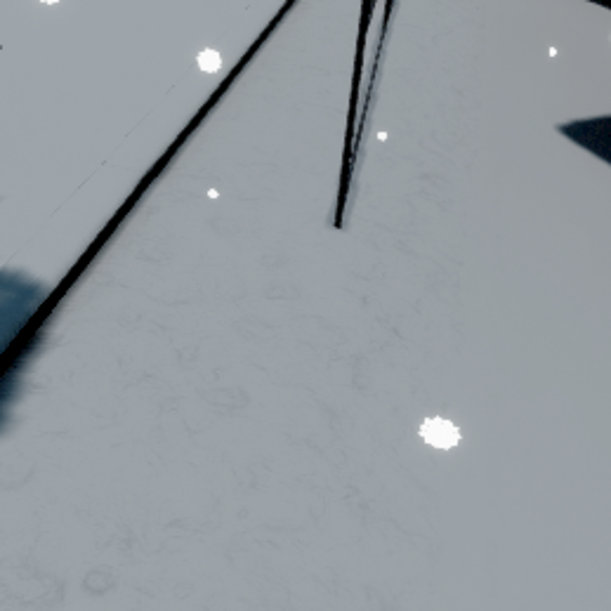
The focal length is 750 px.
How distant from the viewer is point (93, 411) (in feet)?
13.8

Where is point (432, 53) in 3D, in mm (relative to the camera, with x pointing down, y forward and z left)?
(-3086, 9562, -1624)

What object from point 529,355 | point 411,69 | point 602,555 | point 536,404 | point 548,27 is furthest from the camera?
point 548,27

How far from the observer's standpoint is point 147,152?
6.31m

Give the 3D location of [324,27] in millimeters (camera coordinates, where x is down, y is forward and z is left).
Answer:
(-3463, 9887, -293)

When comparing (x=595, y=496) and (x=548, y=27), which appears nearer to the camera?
(x=595, y=496)

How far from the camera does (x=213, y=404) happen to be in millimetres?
4322

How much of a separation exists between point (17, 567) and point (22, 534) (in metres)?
0.18

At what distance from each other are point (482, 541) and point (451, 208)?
3.44m

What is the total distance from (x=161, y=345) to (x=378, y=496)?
1.67 meters

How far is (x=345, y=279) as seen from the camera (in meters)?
5.43

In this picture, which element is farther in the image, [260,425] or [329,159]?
[329,159]

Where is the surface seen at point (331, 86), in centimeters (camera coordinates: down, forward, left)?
(-232, 834, -32)

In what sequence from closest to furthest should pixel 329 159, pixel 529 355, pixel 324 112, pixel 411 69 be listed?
pixel 529 355 → pixel 329 159 → pixel 324 112 → pixel 411 69

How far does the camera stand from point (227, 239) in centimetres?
572

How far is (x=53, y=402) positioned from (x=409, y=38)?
7.40 meters

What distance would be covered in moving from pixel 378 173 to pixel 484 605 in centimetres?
422

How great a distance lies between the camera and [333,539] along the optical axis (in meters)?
3.64

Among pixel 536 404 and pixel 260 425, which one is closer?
pixel 260 425

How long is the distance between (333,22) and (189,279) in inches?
238

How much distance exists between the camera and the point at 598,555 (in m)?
3.79

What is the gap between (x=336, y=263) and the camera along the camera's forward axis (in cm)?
558

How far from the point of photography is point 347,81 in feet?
27.9
